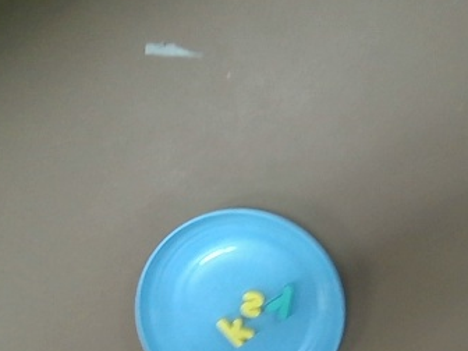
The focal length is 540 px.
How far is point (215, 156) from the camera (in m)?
0.513
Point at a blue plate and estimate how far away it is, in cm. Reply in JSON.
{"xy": [206, 259], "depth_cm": 52.2}
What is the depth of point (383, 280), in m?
0.521
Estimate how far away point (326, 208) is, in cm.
51.4
